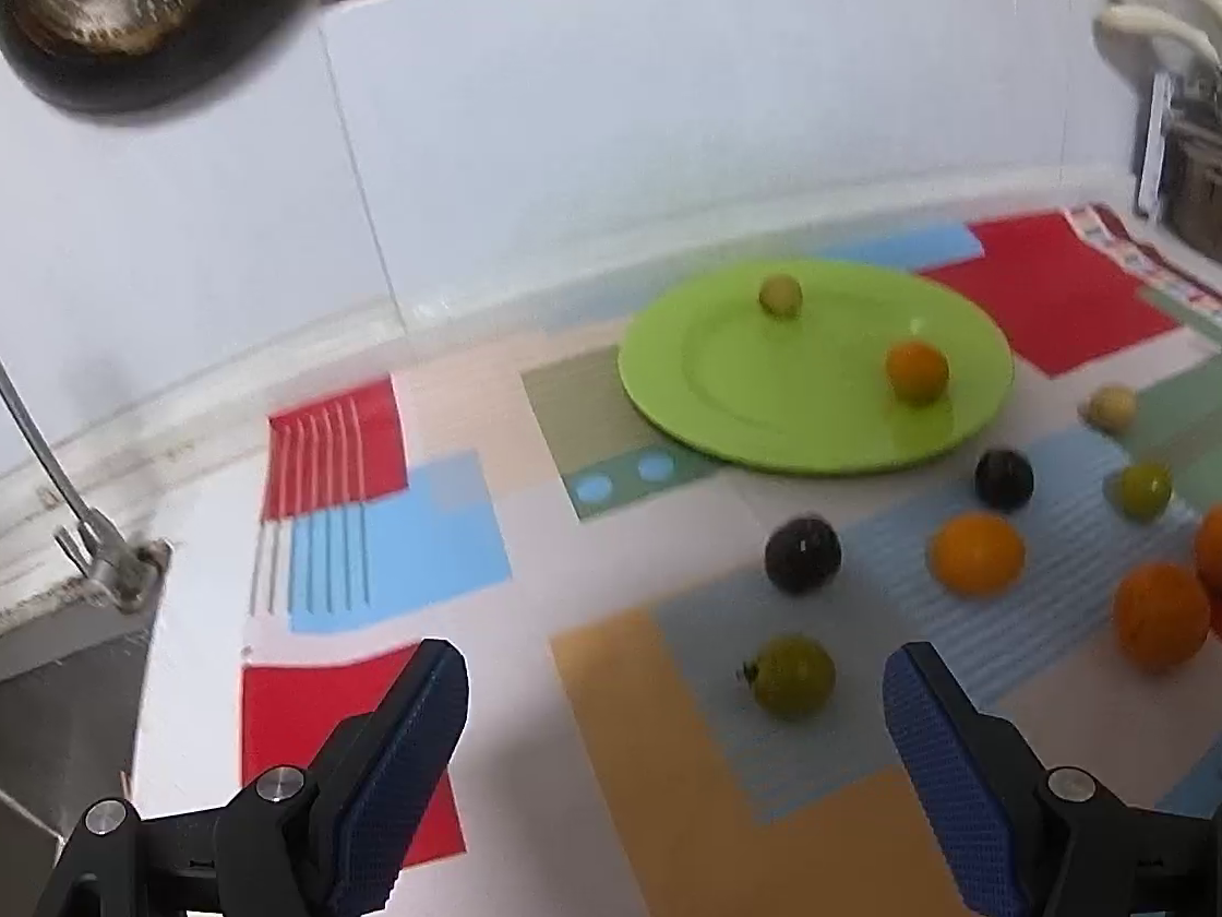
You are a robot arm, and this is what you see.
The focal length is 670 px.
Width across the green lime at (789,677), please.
About 2.7 centimetres.

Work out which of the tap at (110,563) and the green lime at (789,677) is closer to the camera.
The green lime.

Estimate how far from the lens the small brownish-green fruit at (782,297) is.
About 39.8 centimetres.

